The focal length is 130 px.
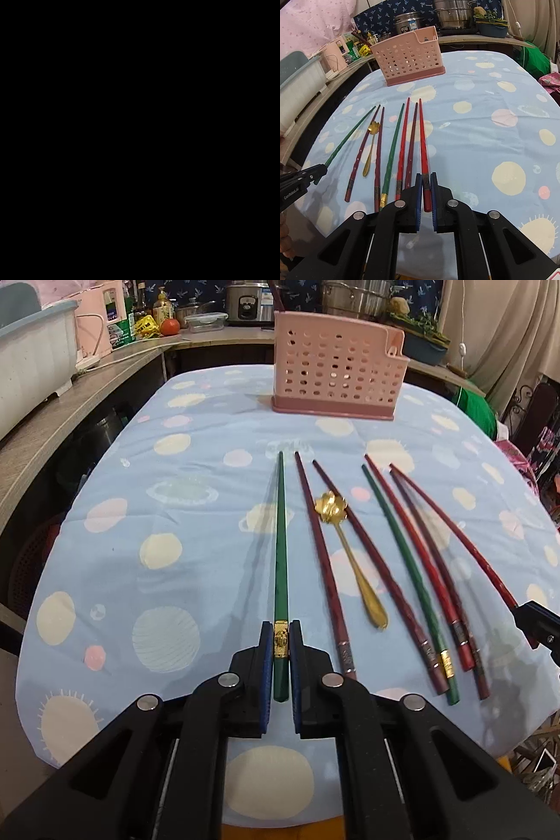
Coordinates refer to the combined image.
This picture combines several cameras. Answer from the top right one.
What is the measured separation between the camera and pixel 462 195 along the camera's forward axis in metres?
0.142

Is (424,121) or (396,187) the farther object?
(424,121)

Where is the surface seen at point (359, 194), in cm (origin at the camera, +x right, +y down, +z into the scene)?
(-9.6, 8.3, 18.1)

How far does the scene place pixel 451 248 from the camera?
0.346ft

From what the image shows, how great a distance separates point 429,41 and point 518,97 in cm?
25.2

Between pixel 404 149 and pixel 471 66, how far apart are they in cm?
33.4

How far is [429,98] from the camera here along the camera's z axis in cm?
28.1

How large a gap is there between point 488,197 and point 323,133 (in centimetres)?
46.0

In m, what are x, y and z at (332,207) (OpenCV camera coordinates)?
(-0.155, 0.116, 0.175)

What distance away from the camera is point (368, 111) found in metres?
0.327

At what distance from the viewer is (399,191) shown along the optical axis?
0.163m

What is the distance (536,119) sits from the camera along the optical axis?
0.169 meters

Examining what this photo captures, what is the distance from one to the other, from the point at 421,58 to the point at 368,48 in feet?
3.144

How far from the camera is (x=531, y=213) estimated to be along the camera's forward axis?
96mm

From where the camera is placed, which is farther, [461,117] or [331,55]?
[331,55]

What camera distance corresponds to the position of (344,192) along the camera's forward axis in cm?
19.0

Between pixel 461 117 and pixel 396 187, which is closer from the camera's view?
pixel 396 187
